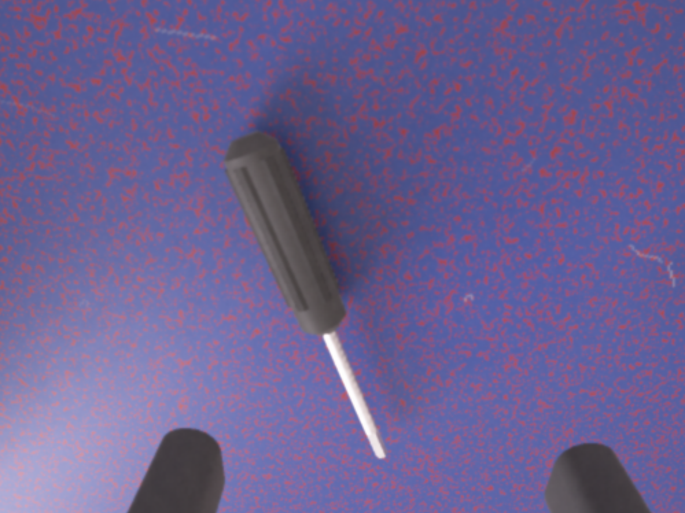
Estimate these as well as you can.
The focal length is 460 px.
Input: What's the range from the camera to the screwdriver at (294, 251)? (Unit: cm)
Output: 10.3 cm
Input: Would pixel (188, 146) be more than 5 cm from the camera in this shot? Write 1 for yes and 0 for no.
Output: 1
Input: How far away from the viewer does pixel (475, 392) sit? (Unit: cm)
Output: 13.5 cm
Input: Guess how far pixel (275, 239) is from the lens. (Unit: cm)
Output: 10.2 cm
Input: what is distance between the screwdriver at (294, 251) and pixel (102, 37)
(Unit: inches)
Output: 2.3 in
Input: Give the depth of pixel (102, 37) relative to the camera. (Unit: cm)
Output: 9.8 cm
